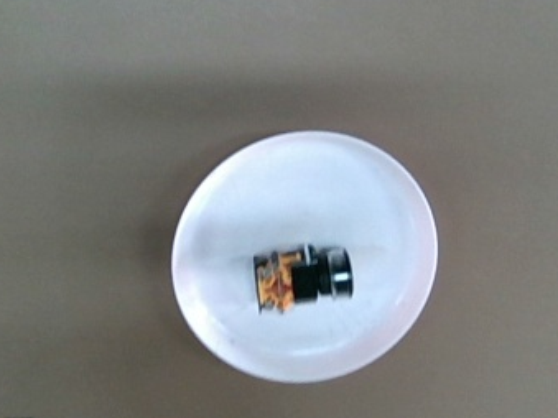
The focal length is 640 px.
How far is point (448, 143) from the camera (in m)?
0.448
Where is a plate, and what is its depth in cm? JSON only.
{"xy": [297, 188], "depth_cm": 44.4}
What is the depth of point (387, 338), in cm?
47.0
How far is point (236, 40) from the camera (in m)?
0.414
